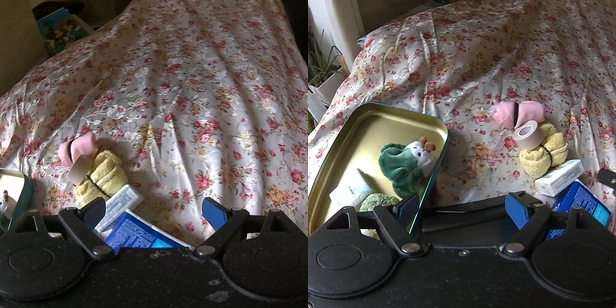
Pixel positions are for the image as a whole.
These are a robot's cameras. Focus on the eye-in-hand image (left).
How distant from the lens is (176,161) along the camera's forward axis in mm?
275

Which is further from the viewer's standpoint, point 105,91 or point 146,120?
point 105,91

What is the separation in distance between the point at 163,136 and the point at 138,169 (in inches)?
2.81

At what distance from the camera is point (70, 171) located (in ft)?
0.79

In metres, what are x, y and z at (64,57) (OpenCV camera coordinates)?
(-0.302, -0.324, 0.475)

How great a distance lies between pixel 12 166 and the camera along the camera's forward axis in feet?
1.09

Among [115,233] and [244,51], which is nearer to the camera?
[115,233]

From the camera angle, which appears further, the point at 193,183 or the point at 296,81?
the point at 296,81

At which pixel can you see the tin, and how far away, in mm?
[27,192], 272 mm

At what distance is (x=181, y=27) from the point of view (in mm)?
520

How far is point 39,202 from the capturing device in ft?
0.91

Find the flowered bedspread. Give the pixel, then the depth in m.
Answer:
(198, 106), 0.332 m

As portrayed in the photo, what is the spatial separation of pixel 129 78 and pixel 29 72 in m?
0.43

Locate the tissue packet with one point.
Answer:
(124, 202)

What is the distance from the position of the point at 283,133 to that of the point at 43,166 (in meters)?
0.48

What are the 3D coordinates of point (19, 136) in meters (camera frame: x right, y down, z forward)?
(-0.334, -0.045, 0.344)

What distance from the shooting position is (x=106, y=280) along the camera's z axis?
0.04m

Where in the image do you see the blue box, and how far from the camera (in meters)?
(134, 235), 0.185 meters

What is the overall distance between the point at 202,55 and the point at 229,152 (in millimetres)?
336

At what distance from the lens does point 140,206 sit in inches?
10.14

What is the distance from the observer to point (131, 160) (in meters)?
0.29
